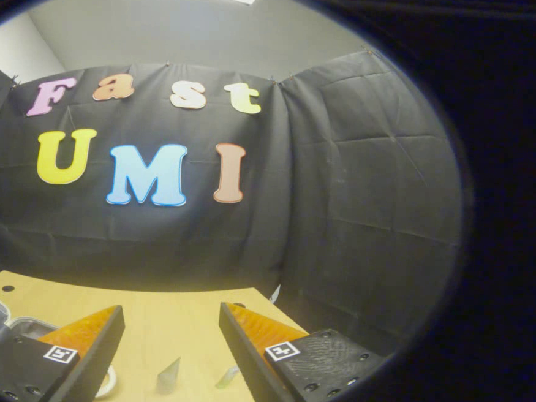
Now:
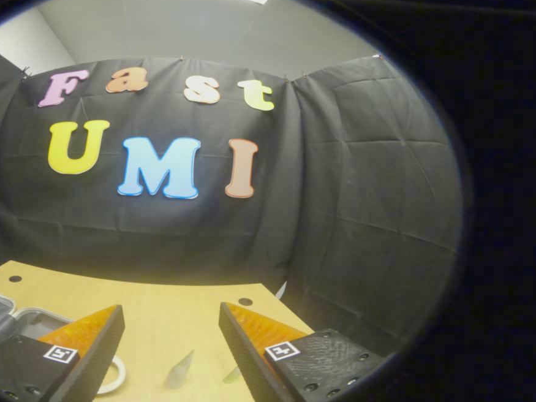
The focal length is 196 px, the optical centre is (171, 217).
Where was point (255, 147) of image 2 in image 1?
[242, 151]
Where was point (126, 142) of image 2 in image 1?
[113, 150]
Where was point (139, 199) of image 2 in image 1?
[127, 207]
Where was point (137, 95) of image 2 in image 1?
[123, 102]
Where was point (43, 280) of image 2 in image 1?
[36, 290]
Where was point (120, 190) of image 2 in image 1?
[108, 199]
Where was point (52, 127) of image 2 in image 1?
[41, 137]
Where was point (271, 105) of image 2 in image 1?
[257, 108]
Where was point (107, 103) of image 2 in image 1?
[94, 112]
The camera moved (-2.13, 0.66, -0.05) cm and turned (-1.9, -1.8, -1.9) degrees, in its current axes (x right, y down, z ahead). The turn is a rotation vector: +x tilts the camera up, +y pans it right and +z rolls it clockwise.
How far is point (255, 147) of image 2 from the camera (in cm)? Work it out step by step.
Match in image 1: (242, 151)
Lens distortion: too large to triangulate
Depth ≈ 81.9 cm
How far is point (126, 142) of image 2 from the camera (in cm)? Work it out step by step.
Match in image 1: (113, 150)
Lens distortion: too large to triangulate
Depth ≈ 80.4 cm
